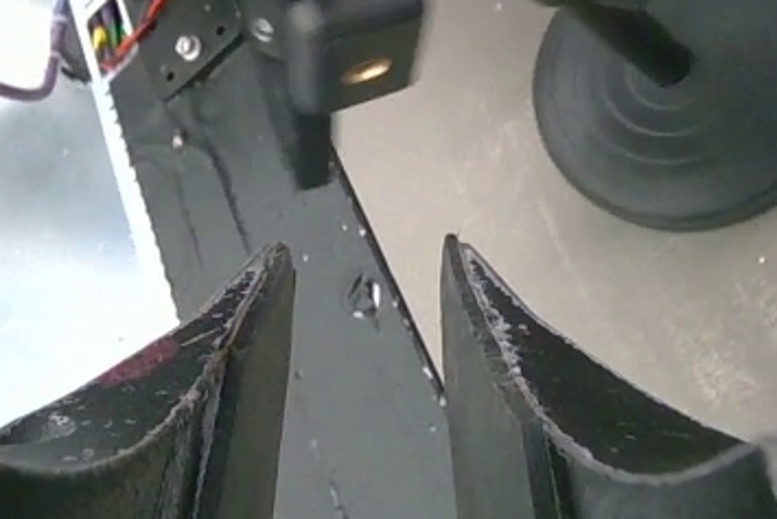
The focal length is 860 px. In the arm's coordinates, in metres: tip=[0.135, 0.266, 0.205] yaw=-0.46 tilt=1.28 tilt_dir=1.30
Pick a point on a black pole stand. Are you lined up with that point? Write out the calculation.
Black pole stand: at (692, 64)
Going straight down, the gripper lands at: (662, 358)
Gap right in the image ~ 0.027 m
Gap up in the image ~ 0.101 m
Image right, in the arm's axes = (cos(yaw), sin(yaw)) = (cos(-0.46), sin(-0.46)) = (0.896, -0.444)
Image up, in the arm's axes = (-sin(yaw), cos(yaw)) = (0.444, 0.896)
Move = gap right * image right + gap up * image up = 0.027 * (0.896, -0.444) + 0.101 * (0.444, 0.896) = (0.069, 0.079) m
Goal = tip + move = (0.135, 0.266) + (0.069, 0.079) = (0.204, 0.345) m
Length of the move = sqrt(0.069**2 + 0.079**2) = 0.105 m
Lined up (within 0.02 m)? 0.105 >= 0.02, so no
